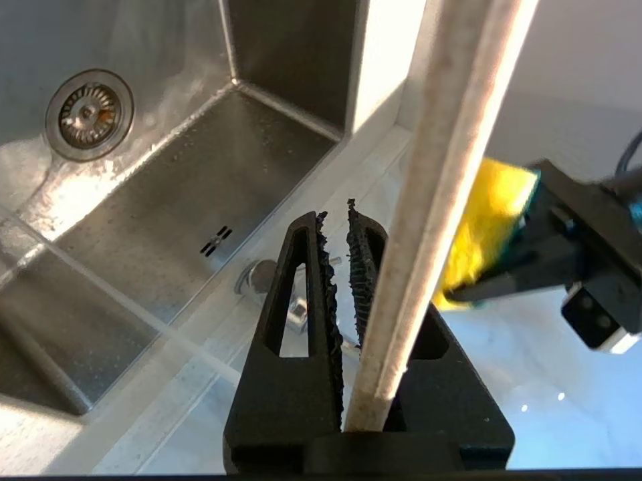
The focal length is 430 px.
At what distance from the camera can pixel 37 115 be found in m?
0.435

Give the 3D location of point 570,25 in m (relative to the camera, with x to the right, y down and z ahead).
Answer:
(0.320, -0.276, 0.570)

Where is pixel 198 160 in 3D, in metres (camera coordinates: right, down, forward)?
(-0.178, -0.115, 0.613)

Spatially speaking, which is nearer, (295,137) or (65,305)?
(65,305)

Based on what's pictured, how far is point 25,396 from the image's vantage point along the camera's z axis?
40.4 centimetres

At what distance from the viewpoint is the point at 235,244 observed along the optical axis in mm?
558

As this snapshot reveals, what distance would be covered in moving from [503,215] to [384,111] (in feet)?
1.703

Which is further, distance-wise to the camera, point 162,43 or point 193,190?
point 193,190

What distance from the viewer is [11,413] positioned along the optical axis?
32.2 cm

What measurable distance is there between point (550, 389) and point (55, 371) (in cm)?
61.9

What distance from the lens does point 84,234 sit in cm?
54.2

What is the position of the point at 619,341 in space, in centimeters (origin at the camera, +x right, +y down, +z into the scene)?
(19.7, 6.7, 29.5)

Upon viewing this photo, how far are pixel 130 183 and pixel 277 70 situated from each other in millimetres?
265

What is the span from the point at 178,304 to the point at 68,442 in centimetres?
17.9

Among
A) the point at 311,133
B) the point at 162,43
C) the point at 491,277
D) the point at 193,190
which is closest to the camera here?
the point at 491,277

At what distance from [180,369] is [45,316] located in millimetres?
175

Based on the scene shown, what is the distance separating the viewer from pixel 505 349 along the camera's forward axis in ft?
2.018

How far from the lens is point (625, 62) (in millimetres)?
560

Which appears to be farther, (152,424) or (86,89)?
(152,424)

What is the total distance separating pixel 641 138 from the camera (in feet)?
1.972

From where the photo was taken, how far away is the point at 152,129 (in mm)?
586

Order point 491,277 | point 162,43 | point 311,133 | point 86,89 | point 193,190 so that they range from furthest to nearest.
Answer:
point 311,133 > point 193,190 > point 162,43 > point 86,89 > point 491,277

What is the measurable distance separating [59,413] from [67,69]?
35.1 cm
